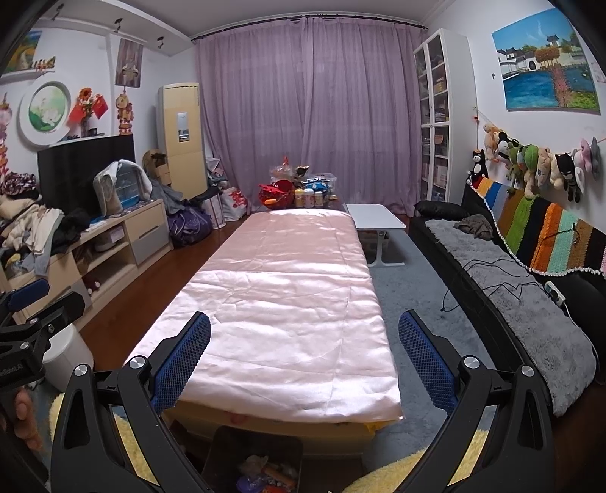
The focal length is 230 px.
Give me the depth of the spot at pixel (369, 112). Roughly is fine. 84 in
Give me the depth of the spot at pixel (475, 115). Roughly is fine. 53 in
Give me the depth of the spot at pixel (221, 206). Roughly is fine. 94 in
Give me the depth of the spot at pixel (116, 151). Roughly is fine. 55 in
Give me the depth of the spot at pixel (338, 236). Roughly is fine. 35 in
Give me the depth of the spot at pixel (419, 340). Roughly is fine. 3 in
